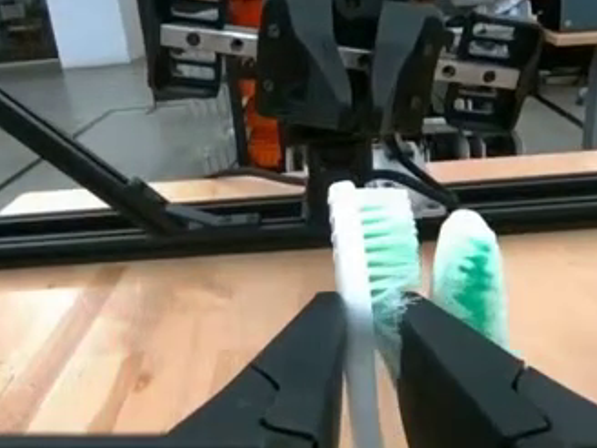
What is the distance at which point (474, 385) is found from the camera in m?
0.069

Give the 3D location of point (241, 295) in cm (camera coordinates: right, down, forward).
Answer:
(-3.9, 4.9, 40.7)

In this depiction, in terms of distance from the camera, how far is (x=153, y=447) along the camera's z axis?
0.035 meters

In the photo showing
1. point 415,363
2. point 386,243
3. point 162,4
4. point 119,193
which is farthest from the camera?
point 119,193

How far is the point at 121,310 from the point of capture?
15.96 inches

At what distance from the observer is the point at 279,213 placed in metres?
0.492

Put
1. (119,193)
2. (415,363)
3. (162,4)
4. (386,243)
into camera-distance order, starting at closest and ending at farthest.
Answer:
1. (415,363)
2. (386,243)
3. (162,4)
4. (119,193)

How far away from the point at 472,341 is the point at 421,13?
20.3cm

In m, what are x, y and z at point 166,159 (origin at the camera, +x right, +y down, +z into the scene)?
(-0.714, -0.351, 3.188)

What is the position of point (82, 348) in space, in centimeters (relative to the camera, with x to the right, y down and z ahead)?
(-13.5, 7.8, 36.9)

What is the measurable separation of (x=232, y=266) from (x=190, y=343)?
95 millimetres

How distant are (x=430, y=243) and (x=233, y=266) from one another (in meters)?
0.153

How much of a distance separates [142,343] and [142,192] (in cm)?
13.6

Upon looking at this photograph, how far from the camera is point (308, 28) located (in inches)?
9.35

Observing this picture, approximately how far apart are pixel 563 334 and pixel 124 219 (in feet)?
1.124

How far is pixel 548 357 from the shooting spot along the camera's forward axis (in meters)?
0.316

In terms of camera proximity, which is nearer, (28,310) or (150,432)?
(150,432)

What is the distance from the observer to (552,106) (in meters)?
3.435

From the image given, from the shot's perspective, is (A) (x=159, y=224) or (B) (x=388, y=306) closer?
(B) (x=388, y=306)

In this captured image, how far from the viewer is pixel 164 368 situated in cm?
34.2

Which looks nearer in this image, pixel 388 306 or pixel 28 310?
pixel 388 306

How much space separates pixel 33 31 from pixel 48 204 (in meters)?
4.944

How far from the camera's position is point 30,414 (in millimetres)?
317
